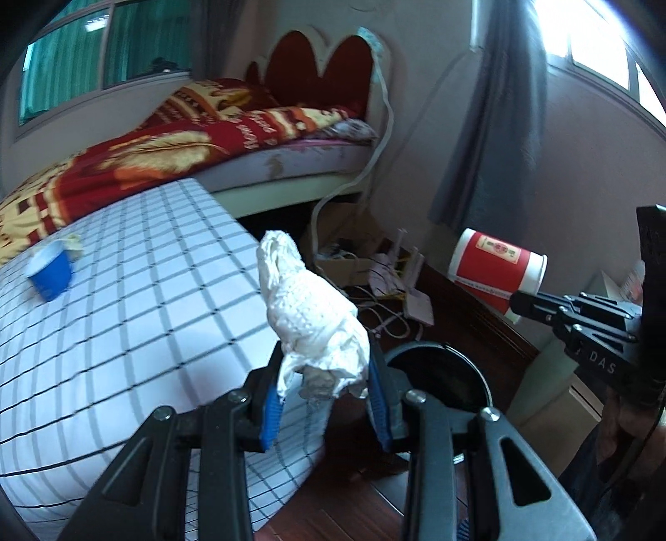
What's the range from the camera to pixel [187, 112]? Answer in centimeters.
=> The depth is 101.2 cm.
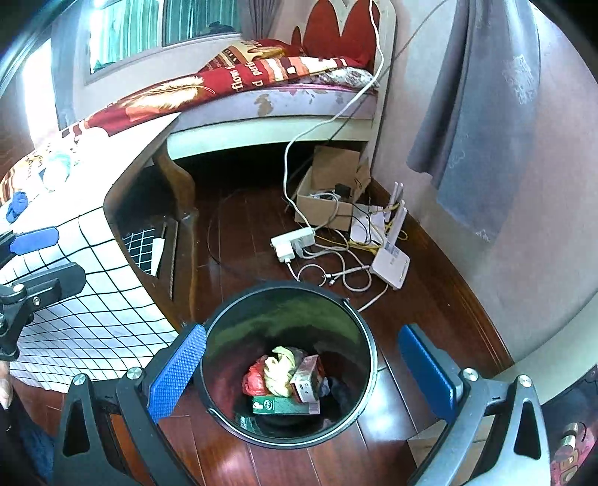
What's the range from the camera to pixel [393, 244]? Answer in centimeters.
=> The depth is 70.7 cm.
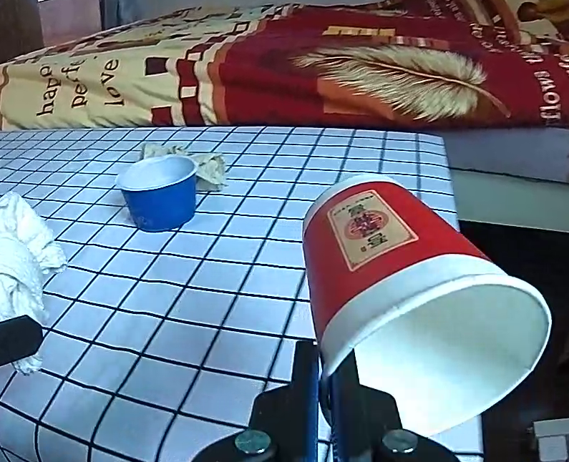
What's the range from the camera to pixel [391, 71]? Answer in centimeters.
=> The depth is 63.2 cm.
